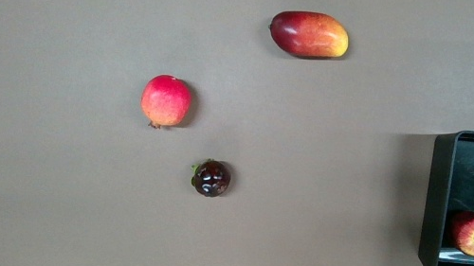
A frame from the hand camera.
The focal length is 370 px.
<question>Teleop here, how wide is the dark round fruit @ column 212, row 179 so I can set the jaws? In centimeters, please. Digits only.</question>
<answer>6.0</answer>
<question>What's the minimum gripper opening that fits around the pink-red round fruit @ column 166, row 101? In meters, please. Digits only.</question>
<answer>0.077</answer>
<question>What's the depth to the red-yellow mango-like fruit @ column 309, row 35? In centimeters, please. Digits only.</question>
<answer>54.5</answer>
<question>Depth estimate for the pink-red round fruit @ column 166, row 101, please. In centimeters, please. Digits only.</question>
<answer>55.8</answer>
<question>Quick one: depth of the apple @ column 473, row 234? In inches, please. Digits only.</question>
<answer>22.5</answer>
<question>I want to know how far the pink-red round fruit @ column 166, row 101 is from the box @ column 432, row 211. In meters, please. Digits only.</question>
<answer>0.452</answer>
